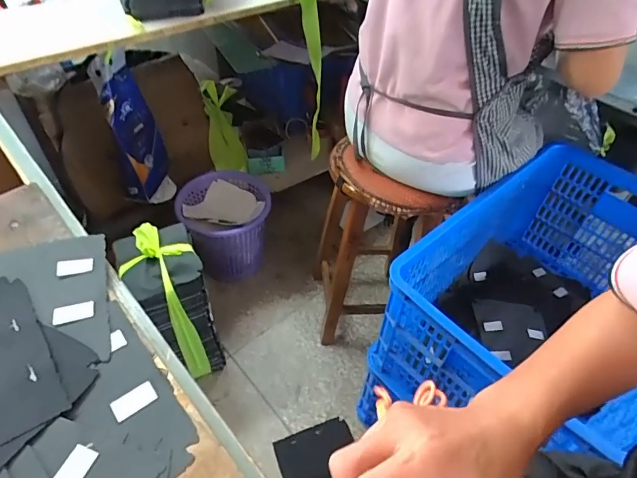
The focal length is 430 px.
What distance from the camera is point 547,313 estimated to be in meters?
1.04

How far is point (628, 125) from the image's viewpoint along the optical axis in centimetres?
115.3

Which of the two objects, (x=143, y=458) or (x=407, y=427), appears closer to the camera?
(x=407, y=427)

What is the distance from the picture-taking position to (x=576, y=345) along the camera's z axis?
0.32 metres

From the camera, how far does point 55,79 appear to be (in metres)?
1.59

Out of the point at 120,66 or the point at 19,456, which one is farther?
the point at 120,66

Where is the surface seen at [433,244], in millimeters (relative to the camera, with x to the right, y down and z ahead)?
(206, 9, 763)

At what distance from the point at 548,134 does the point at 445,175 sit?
1.749ft

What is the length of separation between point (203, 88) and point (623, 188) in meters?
1.67

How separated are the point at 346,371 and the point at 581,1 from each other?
102.2 centimetres

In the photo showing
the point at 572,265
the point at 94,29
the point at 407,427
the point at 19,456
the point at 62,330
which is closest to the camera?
the point at 407,427

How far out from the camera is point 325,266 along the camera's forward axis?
141.8 centimetres

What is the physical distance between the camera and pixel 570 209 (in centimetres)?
100.6

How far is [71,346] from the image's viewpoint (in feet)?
1.37

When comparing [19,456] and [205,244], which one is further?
[205,244]

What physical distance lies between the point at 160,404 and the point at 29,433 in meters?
0.10

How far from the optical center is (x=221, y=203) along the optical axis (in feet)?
4.88

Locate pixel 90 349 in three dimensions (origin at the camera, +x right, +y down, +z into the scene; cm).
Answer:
(-22.3, 10.8, 41.7)

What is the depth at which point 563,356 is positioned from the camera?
1.032ft

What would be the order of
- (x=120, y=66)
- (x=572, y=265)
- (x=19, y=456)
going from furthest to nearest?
(x=120, y=66) → (x=572, y=265) → (x=19, y=456)

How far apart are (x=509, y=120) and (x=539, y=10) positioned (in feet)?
0.77

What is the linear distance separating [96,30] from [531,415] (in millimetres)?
1648

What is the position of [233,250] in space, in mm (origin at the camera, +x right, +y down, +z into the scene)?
(-264, 36, 1319)
